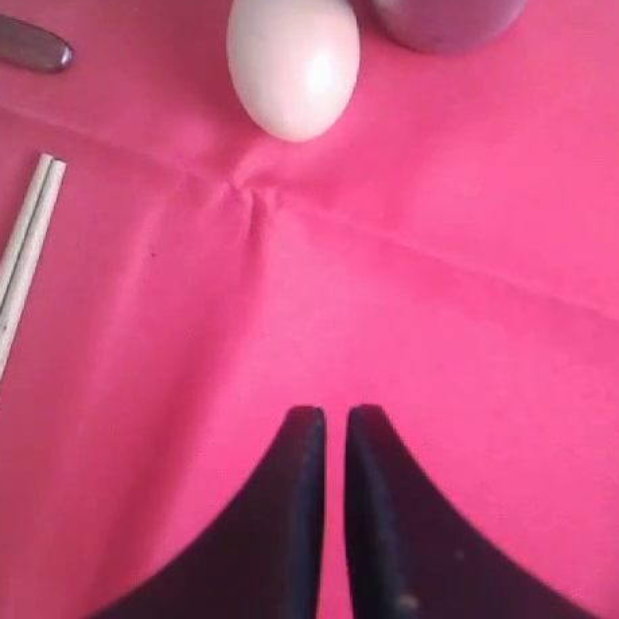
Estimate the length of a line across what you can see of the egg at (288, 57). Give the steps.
Real size ≈ 4.1 cm
Endpoints: (228, 57), (359, 57)
Size in the image = 359 − 228 = 131 px
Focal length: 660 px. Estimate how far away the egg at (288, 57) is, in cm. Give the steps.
Depth = focal length × real size / size in the image = 660 × 4.1 / 131 = 20.7 cm
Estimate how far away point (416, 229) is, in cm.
22.6
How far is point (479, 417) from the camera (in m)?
0.222
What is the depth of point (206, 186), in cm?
23.6
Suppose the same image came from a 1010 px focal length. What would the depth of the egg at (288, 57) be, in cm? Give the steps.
Depth = focal length × real size / size in the image = 1010 × 4.1 / 131 = 31.6 cm
